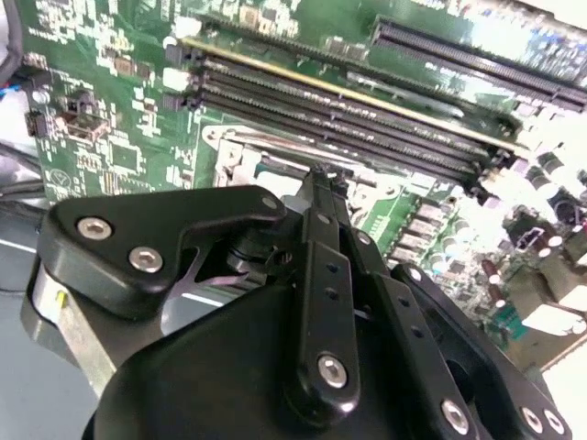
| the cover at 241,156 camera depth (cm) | 18.1 |
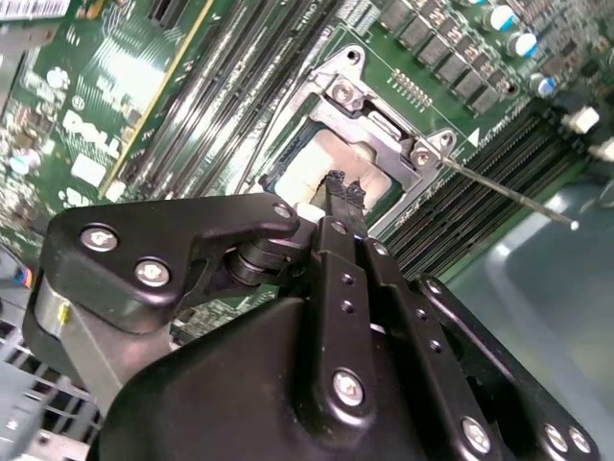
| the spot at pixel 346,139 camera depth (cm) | 16.3 |
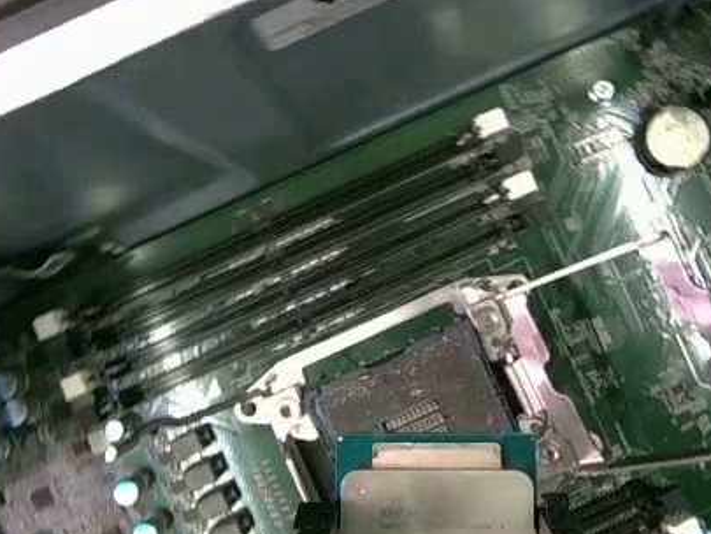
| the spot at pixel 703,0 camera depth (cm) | 21.8 |
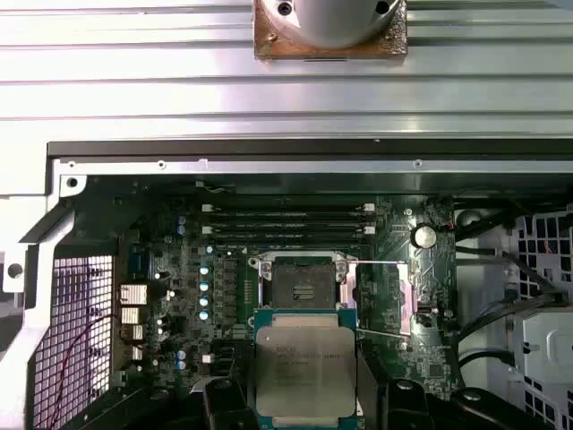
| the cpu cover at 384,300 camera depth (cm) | 33.0 |
